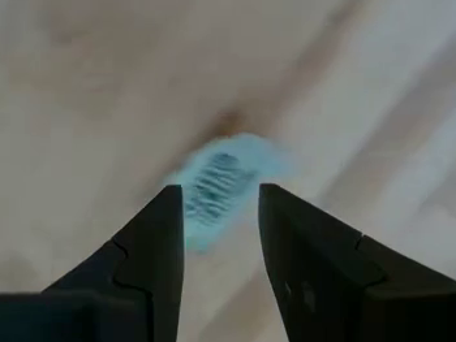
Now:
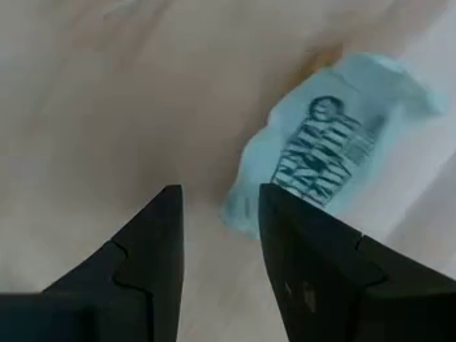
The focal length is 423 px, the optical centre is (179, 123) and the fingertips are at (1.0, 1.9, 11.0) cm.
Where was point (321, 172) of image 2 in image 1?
[215, 201]
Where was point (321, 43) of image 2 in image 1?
[227, 107]
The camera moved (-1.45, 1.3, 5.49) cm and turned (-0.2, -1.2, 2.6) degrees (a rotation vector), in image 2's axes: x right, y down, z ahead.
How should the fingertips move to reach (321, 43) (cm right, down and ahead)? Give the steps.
Match in image 1: (227, 107)
Lens distortion: small
Corrected for the turn = (227, 107) rotated by (0.2, 1.2, -2.6) degrees = (235, 103)
Shift in x = 235 - 321 = -86 px
Pixels from centre = 235 - 179 = 56 px
Depth = (focal length * move right - pixels from centre * move ahead) / shift = (423 * (-1.45) - 56 * 5.49) / (-86) = (-613.35 - 307.44) / (-86) = -920.79 / (-86) = 10.7 cm
Right of the camera = (x - centre x) * depth / focal length = (321 - 179) * 10.7 / 423 = 3.6 cm
Down from the camera = (y - centre y) * depth / focal length = (43 - 123) * 10.7 / 423 = -2.0 cm
Offset = (right, down, depth) - fingertips = (3.6, -2.0, 10.7) - (1.0, 1.9, 11.0) = (2.6, -3.9, -0.3) cm
Between the fingers? no
